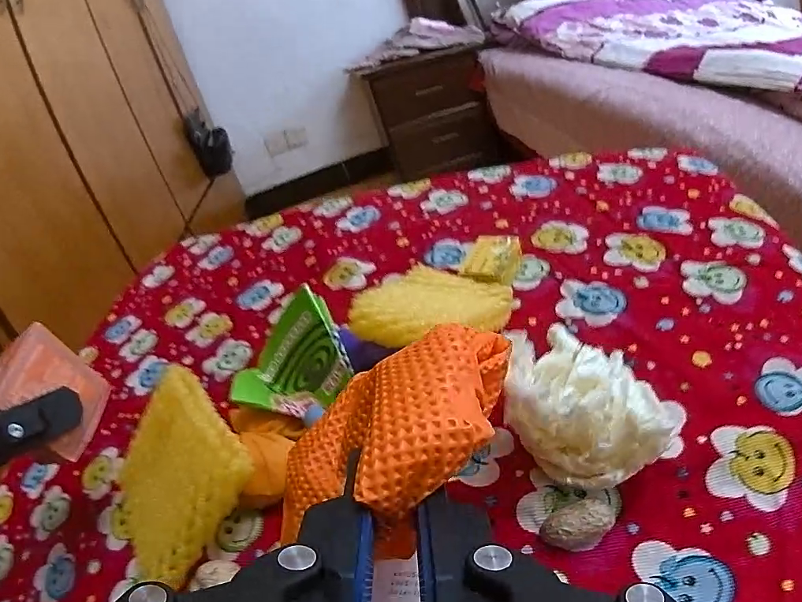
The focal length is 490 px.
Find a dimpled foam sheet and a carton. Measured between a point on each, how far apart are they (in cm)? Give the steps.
Dimpled foam sheet: at (403, 420), depth ≈ 10.7 cm
Carton: at (296, 361), depth ≈ 24.3 cm
Offset in the image plane ≈ 5.3 cm
Depth offset = 24.3 − 10.7 = 13.6 cm
Straight-line distance = √(offset in the image plane² + depth offset²) = √(5.3² + 13.6²) = 14.6 cm
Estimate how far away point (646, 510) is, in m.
0.150
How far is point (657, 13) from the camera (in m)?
1.312
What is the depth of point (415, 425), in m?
0.105
